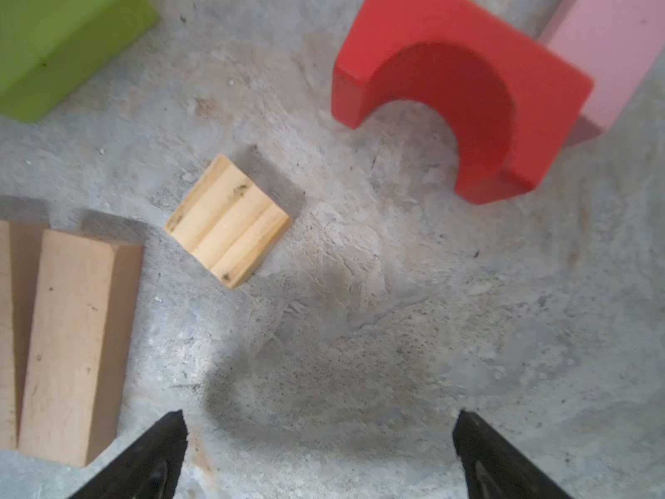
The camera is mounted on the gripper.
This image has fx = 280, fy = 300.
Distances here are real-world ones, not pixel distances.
How far is it from the spot at pixel column 318, row 348 over to the spot at pixel column 591, row 183?
My estimate is 114 millimeters.
From the camera, how far is the spot at pixel column 604, row 21?
That's 90 millimeters.
What's the range from the camera to the spot at pixel column 318, row 348?
The camera is 105 millimeters from the spot at pixel column 318, row 348.
Say the depth of the spot at pixel column 264, row 16.
The depth is 102 millimeters.
Report the depth value at the spot at pixel column 591, row 183.
It's about 107 millimeters away.
Where along the depth axis is the spot at pixel column 614, row 35, counting from the camera?
That's 90 millimeters.
Estimate how far the spot at pixel column 604, row 21 lies from the spot at pixel column 98, row 277 in the physical scene.
Around 171 millimeters.
